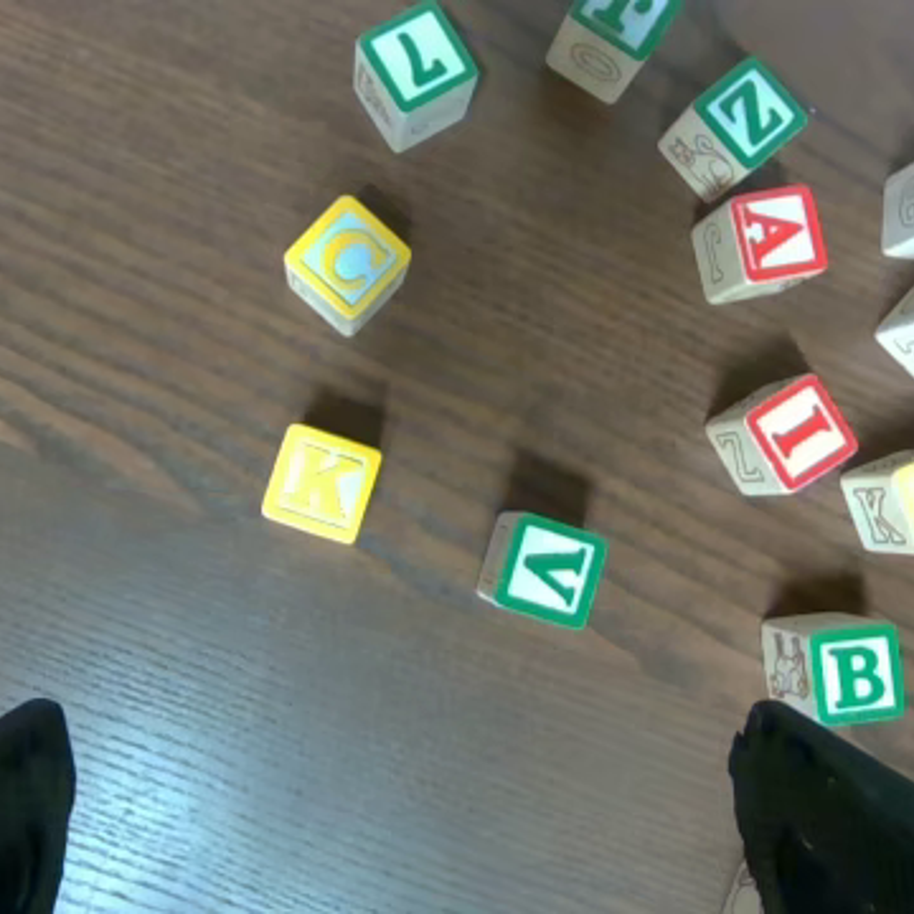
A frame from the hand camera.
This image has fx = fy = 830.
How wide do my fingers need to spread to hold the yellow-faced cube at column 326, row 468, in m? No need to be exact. 0.03 metres
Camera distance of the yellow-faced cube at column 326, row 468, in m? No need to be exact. 0.25 metres
